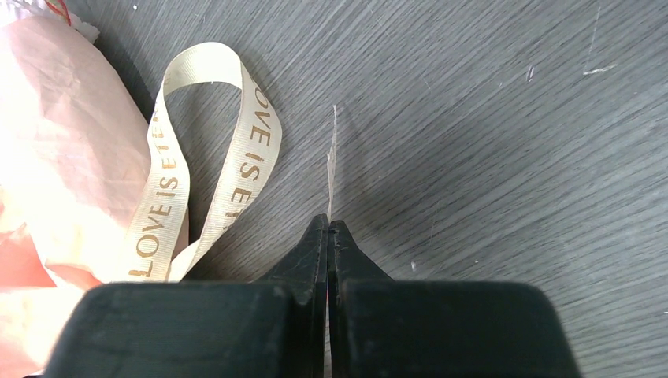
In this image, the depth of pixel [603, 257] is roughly 112 millimetres.
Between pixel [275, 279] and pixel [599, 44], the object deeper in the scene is pixel [599, 44].
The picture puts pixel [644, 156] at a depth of 103 millimetres.
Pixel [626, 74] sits 103 millimetres from the camera.
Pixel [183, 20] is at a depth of 207 millimetres.
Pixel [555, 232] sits 118 millimetres from the camera.
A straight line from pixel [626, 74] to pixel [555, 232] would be 54 millimetres long.
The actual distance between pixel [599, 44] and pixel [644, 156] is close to 37 millimetres.
